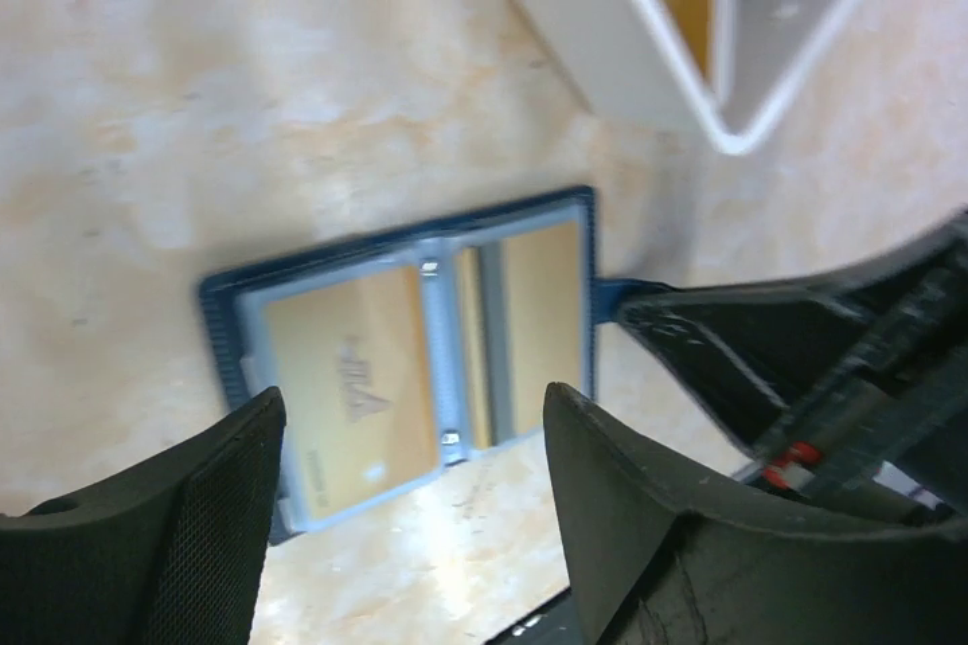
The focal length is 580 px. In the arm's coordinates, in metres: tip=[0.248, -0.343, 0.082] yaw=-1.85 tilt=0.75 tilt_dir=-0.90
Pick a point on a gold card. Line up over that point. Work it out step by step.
Gold card: pixel (347, 328)
Going straight down, the gripper lands at: (342, 342)
Offset right in the image ~ 0.002 m
Offset up in the image ~ 0.005 m
Image right, in the arm's axes = (cos(yaw), sin(yaw)) = (cos(-1.85), sin(-1.85)) = (-0.276, -0.961)
Image up, in the arm's axes = (-sin(yaw), cos(yaw)) = (0.961, -0.276)
Move = offset right * image right + offset up * image up = 0.002 * (-0.276, -0.961) + 0.005 * (0.961, -0.276) = (0.004, -0.003) m
Target = tip + move = (0.248, -0.343) + (0.004, -0.003) = (0.252, -0.346) m
Length of the move = sqrt(0.004**2 + (-0.003)**2) = 0.005 m
Lined up already (within 0.02 m)? 0.005 < 0.02, so yes
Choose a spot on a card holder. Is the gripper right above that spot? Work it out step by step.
Card holder: pixel (414, 325)
Going straight down, the gripper lands at: (342, 342)
Offset right in the image ~ 0.027 m
Offset up in the image ~ 0.003 m
Image right, in the arm's axes = (cos(yaw), sin(yaw)) = (cos(-1.85), sin(-1.85)) = (-0.276, -0.961)
Image up, in the arm's axes = (-sin(yaw), cos(yaw)) = (0.961, -0.276)
Move = offset right * image right + offset up * image up = 0.027 * (-0.276, -0.961) + 0.003 * (0.961, -0.276) = (-0.005, -0.027) m
Target = tip + move = (0.248, -0.343) + (-0.005, -0.027) = (0.243, -0.370) m
Length of the move = sqrt((-0.005)**2 + (-0.027)**2) = 0.027 m
Lined up (within 0.02 m)? 0.027 >= 0.02, so no
